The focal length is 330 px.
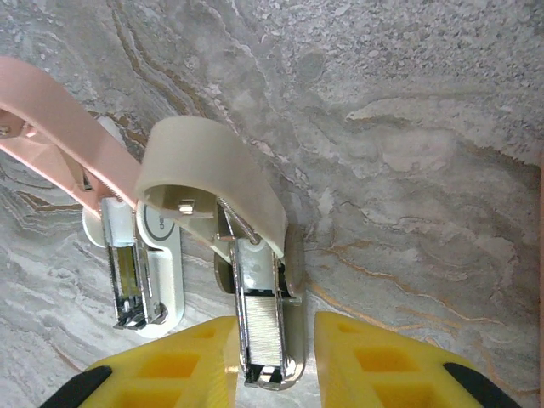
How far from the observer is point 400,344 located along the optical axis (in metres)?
0.071

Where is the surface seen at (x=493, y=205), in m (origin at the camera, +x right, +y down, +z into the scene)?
(0.075, 0.000, 0.113)

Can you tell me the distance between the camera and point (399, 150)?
0.120 metres

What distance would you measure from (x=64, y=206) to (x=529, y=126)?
0.643 ft

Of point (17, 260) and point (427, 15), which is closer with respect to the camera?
point (427, 15)

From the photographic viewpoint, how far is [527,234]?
0.362 ft

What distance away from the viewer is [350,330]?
8.0cm

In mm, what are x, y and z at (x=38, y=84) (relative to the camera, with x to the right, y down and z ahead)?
(-62, -32, 86)

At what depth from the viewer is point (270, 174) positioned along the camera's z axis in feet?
0.436

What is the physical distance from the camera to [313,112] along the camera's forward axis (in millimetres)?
127

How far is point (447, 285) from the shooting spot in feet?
0.386

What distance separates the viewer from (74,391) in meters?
0.057

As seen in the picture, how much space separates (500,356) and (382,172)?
7.6cm

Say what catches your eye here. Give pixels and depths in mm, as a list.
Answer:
- shiny metal channel (132, 285): 133 mm

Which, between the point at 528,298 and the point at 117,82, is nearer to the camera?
the point at 528,298

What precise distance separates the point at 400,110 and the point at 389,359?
3.35 inches

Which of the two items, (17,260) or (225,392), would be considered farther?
(17,260)

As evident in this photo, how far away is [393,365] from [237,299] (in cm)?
6.0
